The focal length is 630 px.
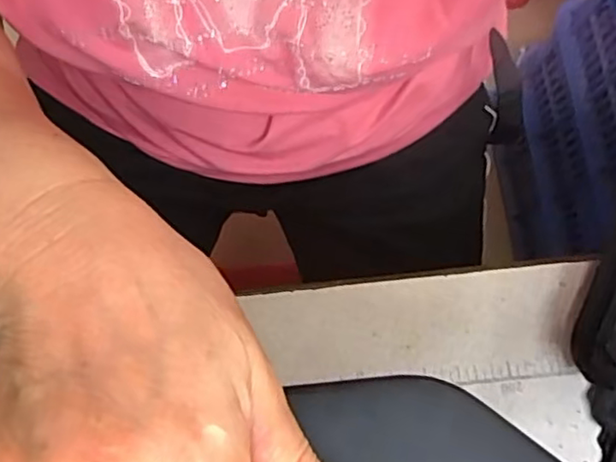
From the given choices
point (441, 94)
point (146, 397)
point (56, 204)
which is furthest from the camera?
point (441, 94)

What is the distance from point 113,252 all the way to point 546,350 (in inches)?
12.08

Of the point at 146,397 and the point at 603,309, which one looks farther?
the point at 603,309

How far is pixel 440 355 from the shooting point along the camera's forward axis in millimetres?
394

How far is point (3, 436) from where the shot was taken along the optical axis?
15.4 cm

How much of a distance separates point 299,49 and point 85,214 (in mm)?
163

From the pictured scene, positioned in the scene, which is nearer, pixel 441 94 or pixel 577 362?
pixel 577 362

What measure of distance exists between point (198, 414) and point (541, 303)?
0.30m

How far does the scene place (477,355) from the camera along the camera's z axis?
1.302 feet

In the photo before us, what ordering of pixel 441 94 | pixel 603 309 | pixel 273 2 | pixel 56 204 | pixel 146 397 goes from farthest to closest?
pixel 441 94
pixel 603 309
pixel 273 2
pixel 56 204
pixel 146 397

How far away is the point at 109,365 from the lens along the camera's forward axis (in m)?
0.16

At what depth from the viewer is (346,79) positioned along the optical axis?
325 mm

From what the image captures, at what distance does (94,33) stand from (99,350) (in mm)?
191

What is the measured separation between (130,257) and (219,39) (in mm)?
172

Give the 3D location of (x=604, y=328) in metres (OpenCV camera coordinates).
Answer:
(0.153, 0.051, 0.365)

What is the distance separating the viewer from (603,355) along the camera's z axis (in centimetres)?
35.9

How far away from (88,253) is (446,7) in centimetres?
18.1

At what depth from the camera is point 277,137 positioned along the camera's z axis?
0.43m

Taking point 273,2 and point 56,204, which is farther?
point 273,2

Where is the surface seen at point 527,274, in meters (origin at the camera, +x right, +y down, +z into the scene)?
(0.130, 0.025, 0.412)

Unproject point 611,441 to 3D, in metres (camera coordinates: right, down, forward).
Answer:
(0.164, 0.116, 0.386)

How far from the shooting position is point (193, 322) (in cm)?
17.1

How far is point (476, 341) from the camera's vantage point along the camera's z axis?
39.8 cm
